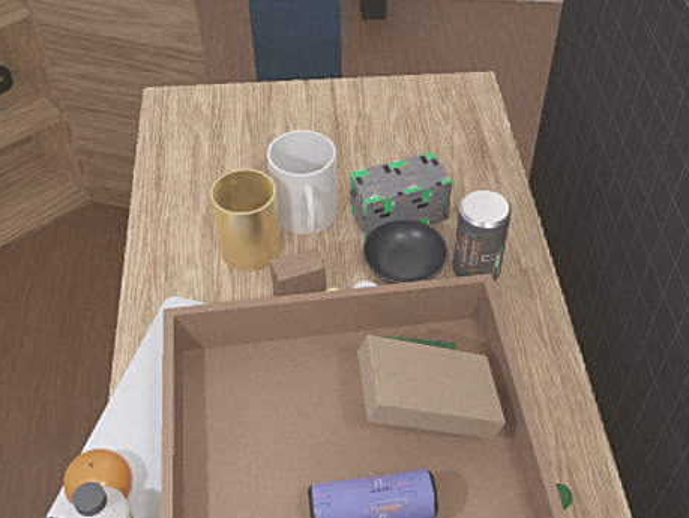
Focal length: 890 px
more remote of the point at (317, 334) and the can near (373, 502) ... The point at (317, 334).
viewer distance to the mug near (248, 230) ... 114.4 cm.
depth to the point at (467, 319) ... 113.8 cm.
